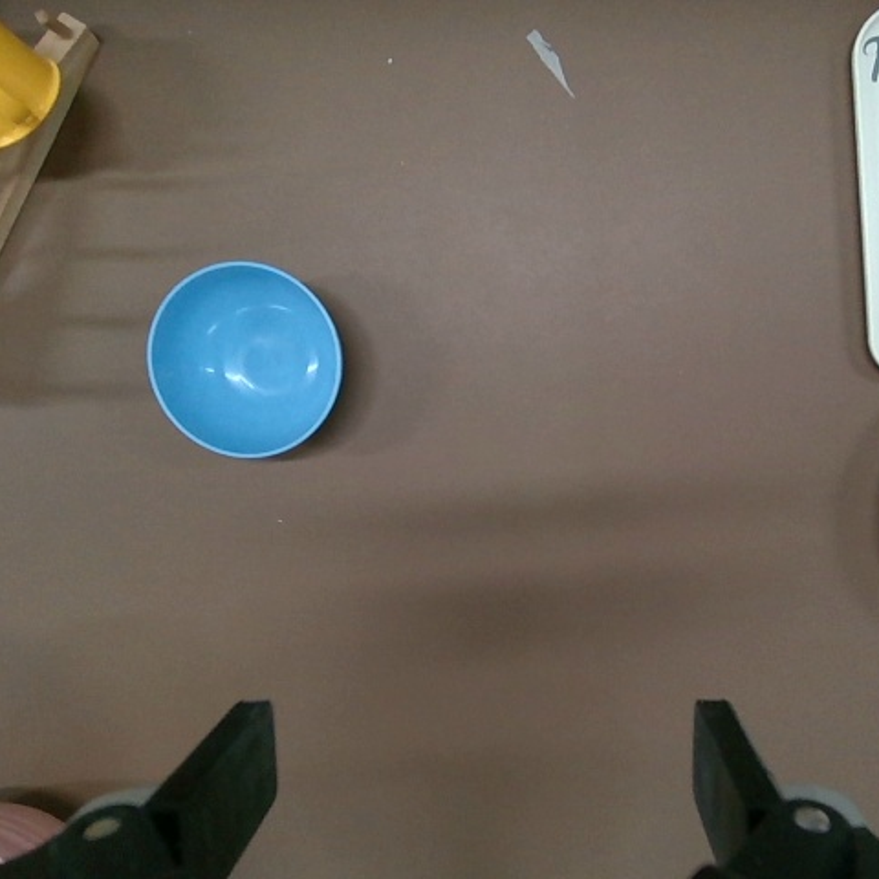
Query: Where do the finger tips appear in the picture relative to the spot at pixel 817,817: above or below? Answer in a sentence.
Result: The finger tips appear above the spot at pixel 817,817 in the picture.
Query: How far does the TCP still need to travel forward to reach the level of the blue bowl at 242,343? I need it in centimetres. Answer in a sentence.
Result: The gripper's remaining advance to be level with the blue bowl at 242,343 is 36.7 cm.
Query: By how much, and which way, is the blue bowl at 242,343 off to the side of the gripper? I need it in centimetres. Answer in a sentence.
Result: Lining my fingers up with the blue bowl at 242,343 takes a sideways move of 20.3 cm to the left.
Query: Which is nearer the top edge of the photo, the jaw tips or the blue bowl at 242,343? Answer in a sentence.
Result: The blue bowl at 242,343 is nearer the top of the photo than the jaw tips.
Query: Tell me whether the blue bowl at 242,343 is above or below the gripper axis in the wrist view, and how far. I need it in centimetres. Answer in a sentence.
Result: According to the wrist camera, the blue bowl at 242,343 sits relative to the claw's center line at 10.7 cm up.
